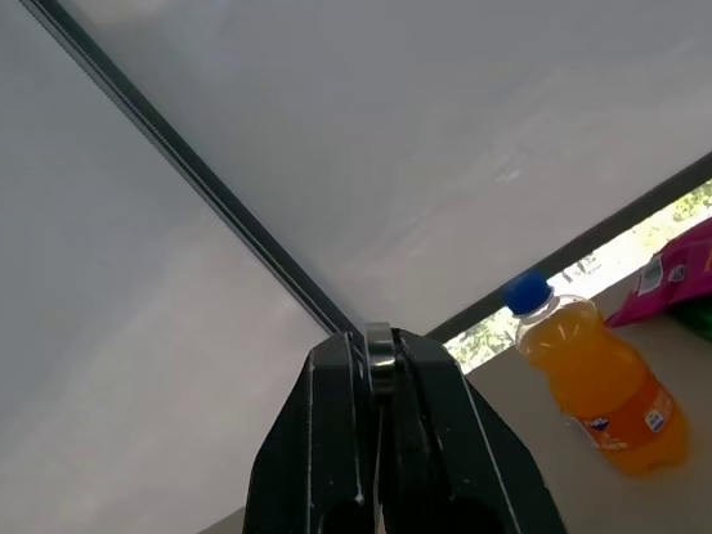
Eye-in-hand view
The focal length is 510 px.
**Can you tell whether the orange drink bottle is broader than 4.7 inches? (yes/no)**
no

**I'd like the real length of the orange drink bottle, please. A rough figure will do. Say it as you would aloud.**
six inches

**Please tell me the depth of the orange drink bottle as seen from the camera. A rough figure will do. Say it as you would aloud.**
twelve inches

